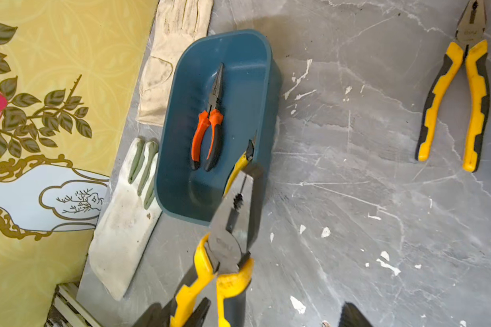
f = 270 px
If the yellow-handled pliers seen at column 467, row 49 stays put and the orange-handled pliers seen at column 210, row 118 is nudged so they touch, which way is the orange-handled pliers seen at column 210, row 118 nudged, right or left, as the camera sees it?
right

If a point cloud filter discards everything nearer than a cutoff distance, which of the orange-handled pliers seen at column 210, row 118 or the yellow-handled pliers seen at column 467, row 49 could survive while the other is cut?
the orange-handled pliers

If tape were laid horizontally from the left edge of the picture, which would it reach only using more tape, the orange-handled pliers seen at column 210, row 118 or the yellow-handled pliers seen at column 467, row 49?
the yellow-handled pliers

